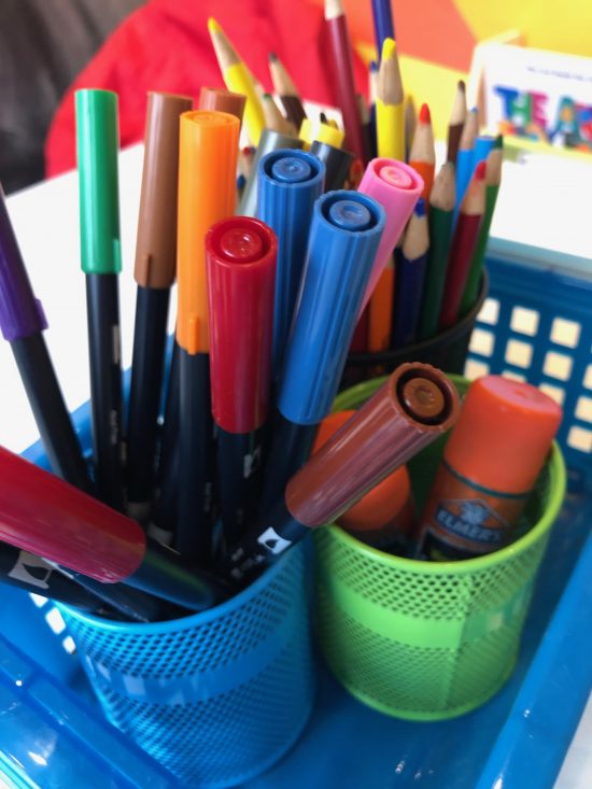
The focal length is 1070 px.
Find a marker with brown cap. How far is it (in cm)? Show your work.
Pixel: (153, 293)
Edge pixels: (137, 519), (166, 96)
Apparent size = √((166 − 137)² + (519 − 96)²) = 424 px
Actual size ≈ 10.7 cm
Distance from the camera = focal length × actual size / apparent size = 1070 × 10.7 / 424 = 27.0 cm
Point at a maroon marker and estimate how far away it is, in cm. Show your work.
Pixel: (353, 462)
Edge pixels: (224, 576), (446, 378)
Apparent size = √((446 − 224)² + (576 − 378)²) = 297 px
Actual size ≈ 6.2 cm
Distance from the camera = focal length × actual size / apparent size = 1070 × 6.2 / 297 = 22.3 cm
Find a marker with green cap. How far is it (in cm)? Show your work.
Pixel: (101, 283)
Edge pixels: (95, 89), (111, 506)
Apparent size = √((111 − 95)² + (506 − 89)²) = 417 px
Actual size ≈ 10.5 cm
Distance from the camera = focal length × actual size / apparent size = 1070 × 10.5 / 417 = 26.9 cm
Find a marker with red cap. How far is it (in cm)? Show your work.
Pixel: (241, 358)
Edge pixels: (231, 543), (241, 216)
Apparent size = √((241 − 231)² + (543 − 216)²) = 327 px
Actual size ≈ 6.8 cm
Distance from the camera = focal length × actual size / apparent size = 1070 × 6.8 / 327 = 22.3 cm
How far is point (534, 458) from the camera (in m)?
0.281
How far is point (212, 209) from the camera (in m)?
0.232
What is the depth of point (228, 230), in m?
0.210
